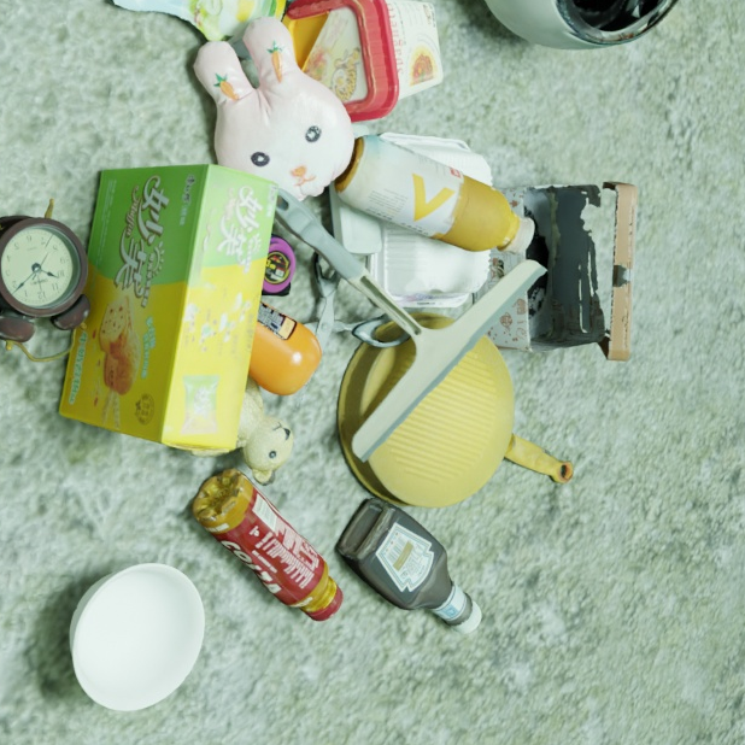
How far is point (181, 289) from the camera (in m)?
0.825
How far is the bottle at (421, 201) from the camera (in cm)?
101.4
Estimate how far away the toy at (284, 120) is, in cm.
95.4
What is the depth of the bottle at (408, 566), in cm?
112.3
